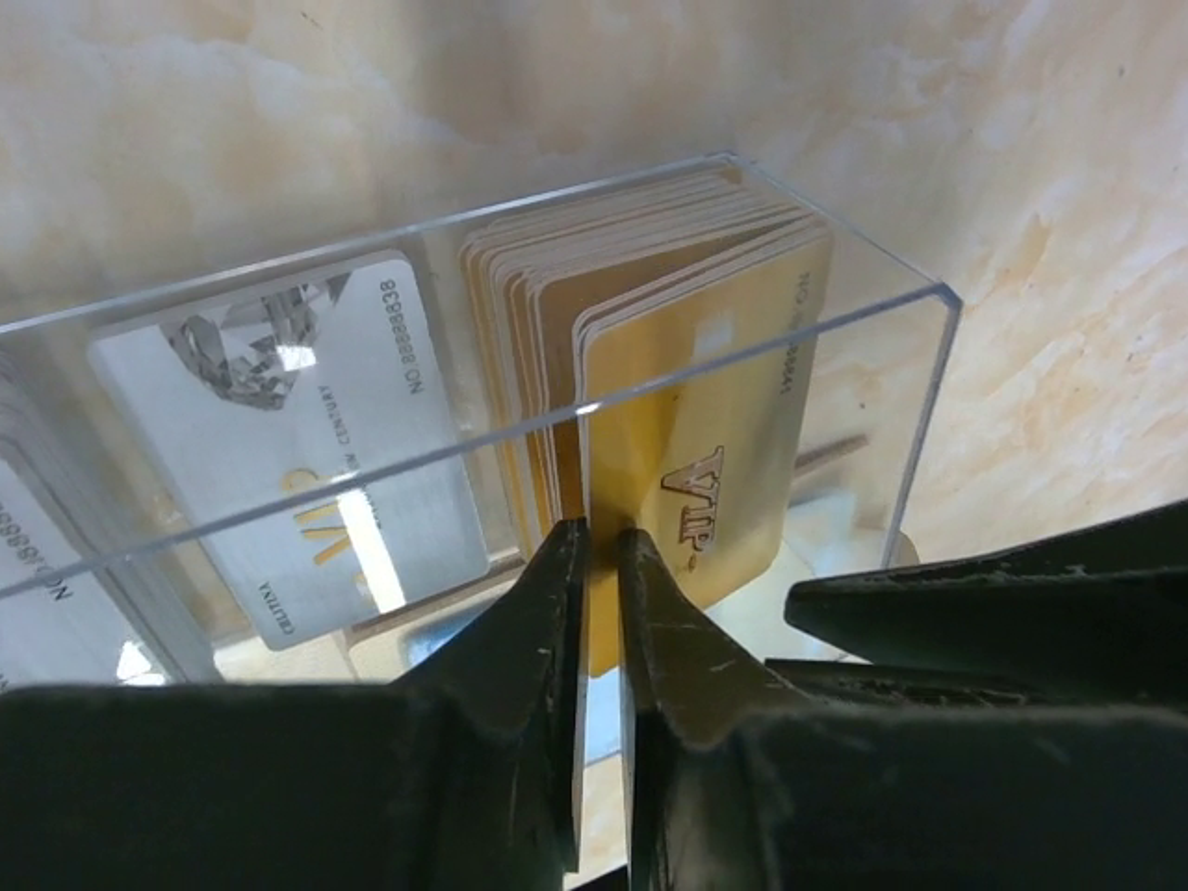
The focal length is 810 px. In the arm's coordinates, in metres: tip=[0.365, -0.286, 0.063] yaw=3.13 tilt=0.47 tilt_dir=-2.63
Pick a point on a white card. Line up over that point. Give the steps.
White card: at (277, 381)
Going straight down, the gripper lands at: (599, 549)
Error right in the picture ~ -0.047 m
Error up in the picture ~ 0.028 m
Picture right, in the arm's axes = (cos(yaw), sin(yaw)) = (cos(3.13), sin(3.13)) = (-1.000, 0.012)
Picture up, in the arm's axes = (-sin(yaw), cos(yaw)) = (-0.012, -1.000)
Move = error right * picture right + error up * picture up = -0.047 * (-1.000, 0.012) + 0.028 * (-0.012, -1.000) = (0.047, -0.029) m
New position = tip + move = (0.365, -0.286) + (0.047, -0.029) = (0.412, -0.315) m
Distance to move = sqrt(0.047**2 + (-0.029)**2) = 0.055 m
Already lined up (within 0.02 m)? 0.055 >= 0.02, so no
